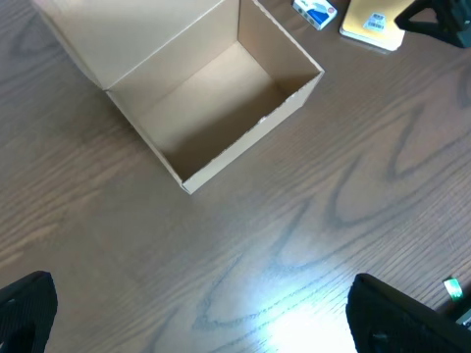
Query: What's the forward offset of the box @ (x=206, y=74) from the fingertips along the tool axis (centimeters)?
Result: 39.1 centimeters.
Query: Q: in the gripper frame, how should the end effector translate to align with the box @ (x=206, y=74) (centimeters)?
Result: Right: 1.1 centimeters; up: 0.5 centimeters.
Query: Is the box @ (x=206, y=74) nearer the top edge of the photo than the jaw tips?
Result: Yes.
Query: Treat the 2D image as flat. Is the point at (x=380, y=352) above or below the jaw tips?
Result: Below.
